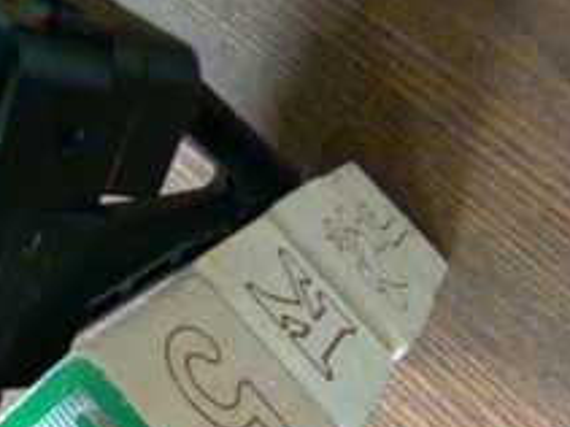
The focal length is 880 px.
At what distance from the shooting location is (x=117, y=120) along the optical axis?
0.10 m

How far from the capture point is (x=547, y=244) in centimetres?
19.2

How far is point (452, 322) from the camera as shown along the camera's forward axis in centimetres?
19.9

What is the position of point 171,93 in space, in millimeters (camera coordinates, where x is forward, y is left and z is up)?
(107, 14, 14)

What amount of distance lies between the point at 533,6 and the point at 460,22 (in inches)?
0.52

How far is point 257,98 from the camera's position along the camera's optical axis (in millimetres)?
212

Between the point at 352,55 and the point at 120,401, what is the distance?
0.413ft

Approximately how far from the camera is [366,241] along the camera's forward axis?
17.4cm

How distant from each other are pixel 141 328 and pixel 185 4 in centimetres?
13.0

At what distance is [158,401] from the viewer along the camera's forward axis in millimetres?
97

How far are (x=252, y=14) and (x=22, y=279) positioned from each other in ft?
0.40

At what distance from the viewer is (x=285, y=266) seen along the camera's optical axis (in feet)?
0.46

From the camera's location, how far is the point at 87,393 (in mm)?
94

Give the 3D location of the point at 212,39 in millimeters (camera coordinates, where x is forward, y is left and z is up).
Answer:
(214, 18, 42)

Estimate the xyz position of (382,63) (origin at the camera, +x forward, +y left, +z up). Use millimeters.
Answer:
(201, -19, 32)

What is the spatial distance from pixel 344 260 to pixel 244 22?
75 mm

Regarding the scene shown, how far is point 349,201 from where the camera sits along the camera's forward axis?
180mm
